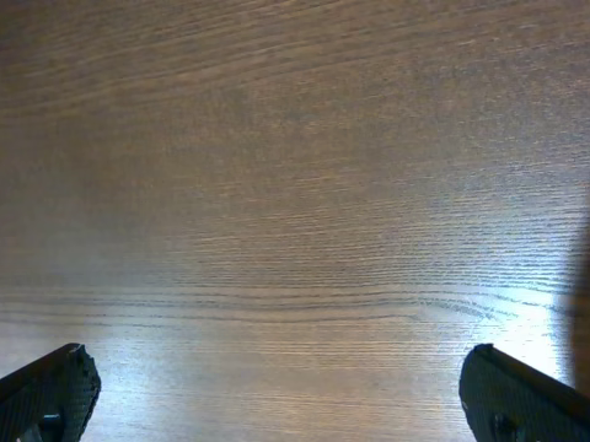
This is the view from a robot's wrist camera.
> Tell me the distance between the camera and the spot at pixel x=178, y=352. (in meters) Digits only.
0.323
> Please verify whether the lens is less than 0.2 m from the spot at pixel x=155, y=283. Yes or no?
No
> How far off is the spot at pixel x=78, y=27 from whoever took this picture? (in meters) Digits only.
0.257
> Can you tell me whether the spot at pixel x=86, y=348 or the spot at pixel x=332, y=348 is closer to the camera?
spot at pixel x=332, y=348
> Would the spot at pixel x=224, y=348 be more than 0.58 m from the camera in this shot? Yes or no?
No
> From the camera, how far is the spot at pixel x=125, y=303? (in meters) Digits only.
0.318
